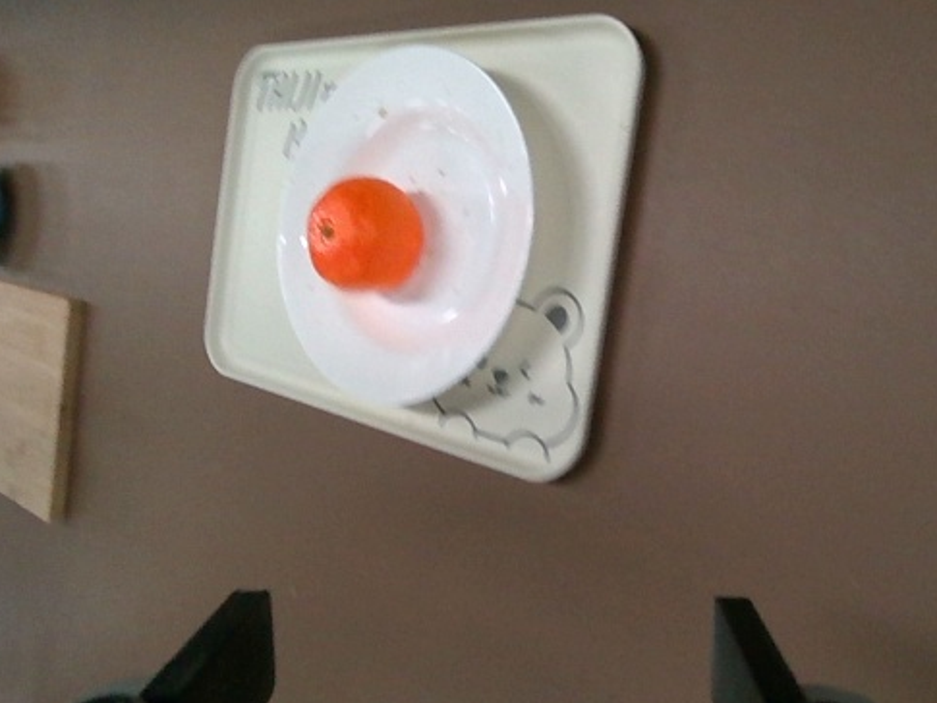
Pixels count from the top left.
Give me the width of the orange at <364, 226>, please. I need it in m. 0.070 metres
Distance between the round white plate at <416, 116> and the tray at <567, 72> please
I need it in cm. 11.5 centimetres
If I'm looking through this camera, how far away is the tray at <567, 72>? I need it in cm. 43.8 centimetres
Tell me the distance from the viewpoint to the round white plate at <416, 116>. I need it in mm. 496 millimetres
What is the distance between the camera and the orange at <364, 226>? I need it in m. 0.454 metres
